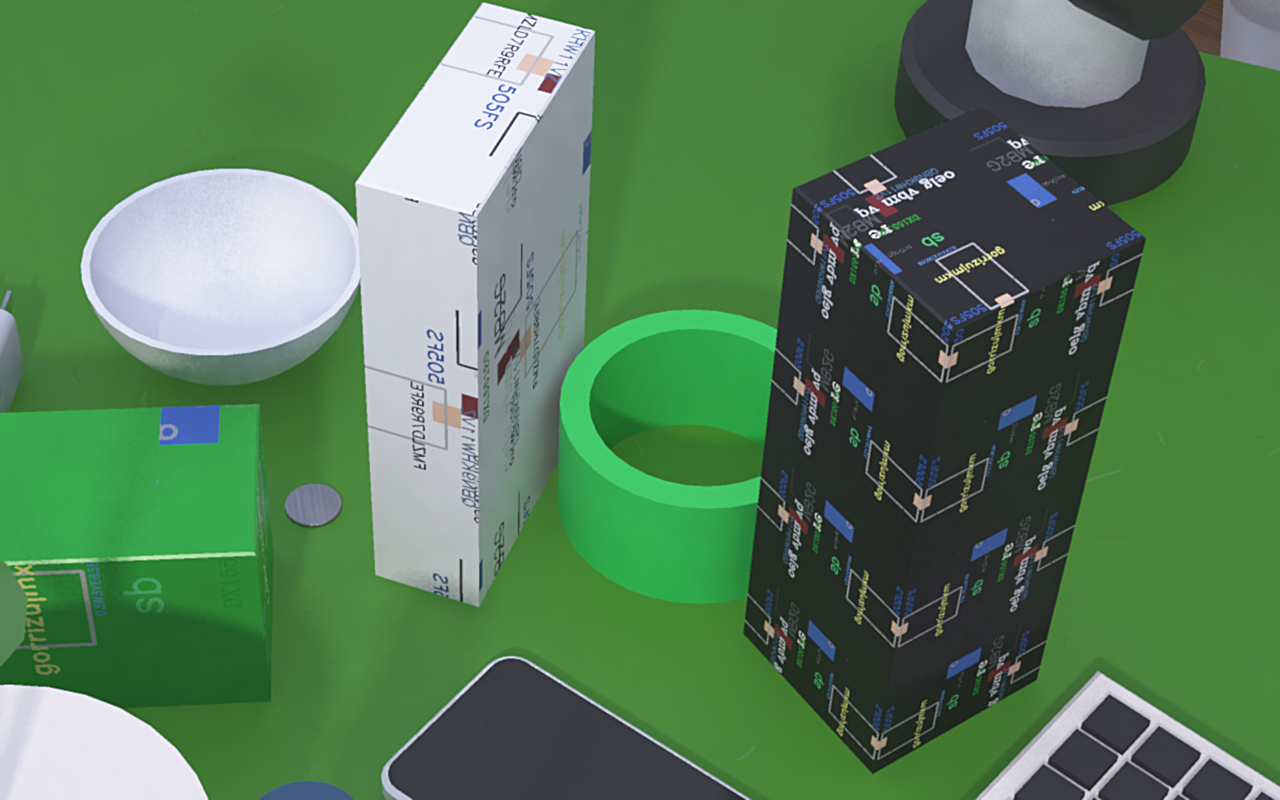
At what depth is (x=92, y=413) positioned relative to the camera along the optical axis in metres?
0.793

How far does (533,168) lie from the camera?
0.756 m

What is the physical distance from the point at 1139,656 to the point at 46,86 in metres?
0.507

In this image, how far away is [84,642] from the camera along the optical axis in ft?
2.546

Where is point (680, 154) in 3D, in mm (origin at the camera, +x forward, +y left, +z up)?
(1014, -17, 101)

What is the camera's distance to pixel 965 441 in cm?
69.7

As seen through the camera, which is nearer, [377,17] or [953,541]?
[953,541]

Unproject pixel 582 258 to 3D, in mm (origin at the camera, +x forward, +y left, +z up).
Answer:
(842, 20, 48)

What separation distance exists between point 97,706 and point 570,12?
1.638 feet

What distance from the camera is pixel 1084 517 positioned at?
0.880m

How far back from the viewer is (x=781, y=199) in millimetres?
997

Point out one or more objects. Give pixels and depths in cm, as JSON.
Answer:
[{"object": "bowl", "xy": [223, 274], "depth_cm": 94.2}]

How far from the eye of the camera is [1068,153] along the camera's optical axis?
97.4cm

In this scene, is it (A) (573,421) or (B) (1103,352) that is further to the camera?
(A) (573,421)

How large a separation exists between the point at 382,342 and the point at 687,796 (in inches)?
6.75

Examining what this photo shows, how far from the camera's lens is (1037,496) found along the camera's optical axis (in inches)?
29.28

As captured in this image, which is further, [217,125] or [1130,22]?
[217,125]

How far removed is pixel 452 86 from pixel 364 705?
205mm
